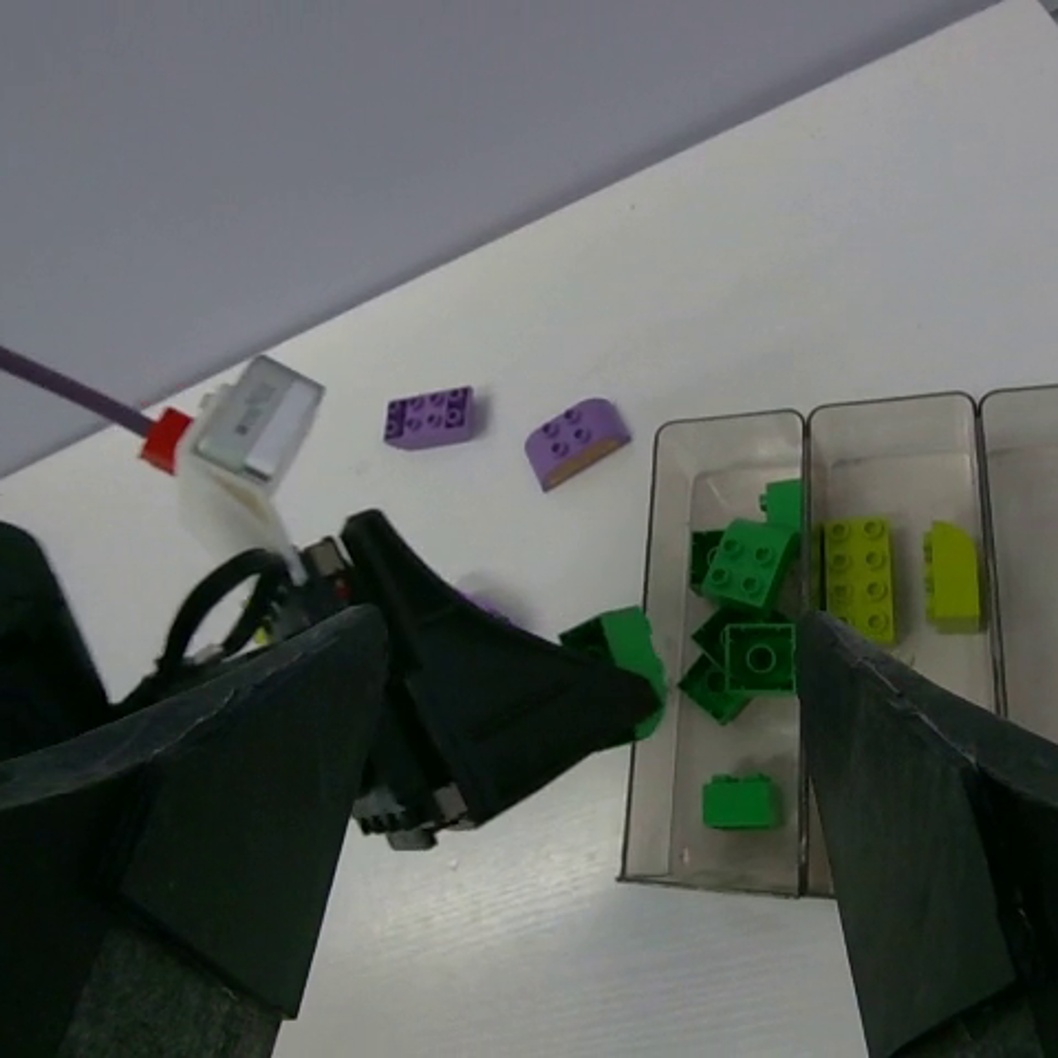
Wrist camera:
Question: What gripper opening do I need for the purple brick at (583, 435)?
Options: 35mm | 53mm
Answer: 35mm

Question: Can u tell how long the purple brick at (583, 435) is
Options: 129mm | 61mm | 14mm | 29mm
Answer: 61mm

